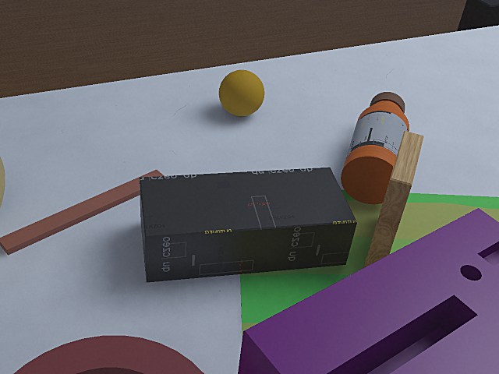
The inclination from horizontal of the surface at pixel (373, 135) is 15°.
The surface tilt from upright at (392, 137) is 67°.
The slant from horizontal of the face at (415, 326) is 90°.
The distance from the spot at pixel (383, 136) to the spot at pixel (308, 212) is 107 mm.
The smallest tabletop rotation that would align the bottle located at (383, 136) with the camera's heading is 13°.
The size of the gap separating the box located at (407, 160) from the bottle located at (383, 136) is 11 mm.
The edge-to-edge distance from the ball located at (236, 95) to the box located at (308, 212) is 115 mm.
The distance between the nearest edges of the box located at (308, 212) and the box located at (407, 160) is 12 mm.
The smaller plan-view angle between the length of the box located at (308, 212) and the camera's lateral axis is 11°.
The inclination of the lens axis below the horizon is 39°.
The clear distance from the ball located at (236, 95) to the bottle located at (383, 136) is 83 mm.
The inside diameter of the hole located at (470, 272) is 11 mm.
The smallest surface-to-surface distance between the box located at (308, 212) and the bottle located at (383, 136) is 21 mm.
